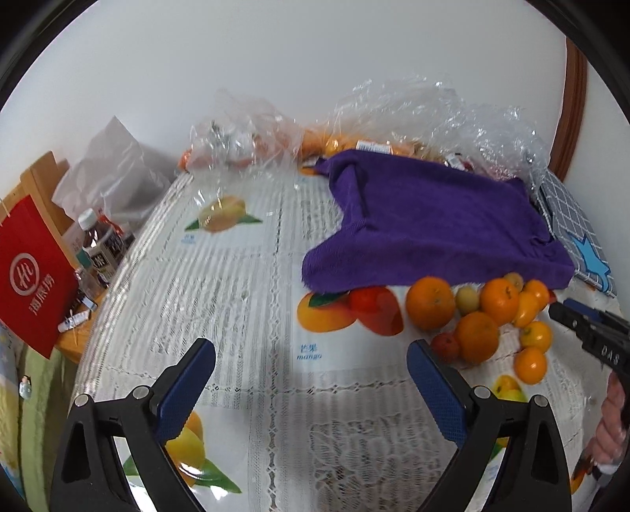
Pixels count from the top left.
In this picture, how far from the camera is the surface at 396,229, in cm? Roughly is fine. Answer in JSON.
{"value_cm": 25}
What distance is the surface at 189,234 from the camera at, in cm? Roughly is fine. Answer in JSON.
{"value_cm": 24}
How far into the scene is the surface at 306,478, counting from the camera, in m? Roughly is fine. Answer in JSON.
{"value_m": 0.10}
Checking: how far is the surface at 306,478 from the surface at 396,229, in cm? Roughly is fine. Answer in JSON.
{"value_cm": 24}
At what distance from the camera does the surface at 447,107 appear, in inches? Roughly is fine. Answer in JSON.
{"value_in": 13}
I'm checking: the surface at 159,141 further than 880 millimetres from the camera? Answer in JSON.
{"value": false}
